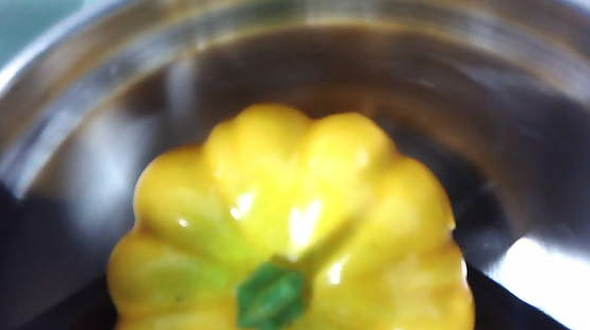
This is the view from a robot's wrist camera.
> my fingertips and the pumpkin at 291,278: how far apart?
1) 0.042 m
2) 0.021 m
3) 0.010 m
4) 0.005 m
1
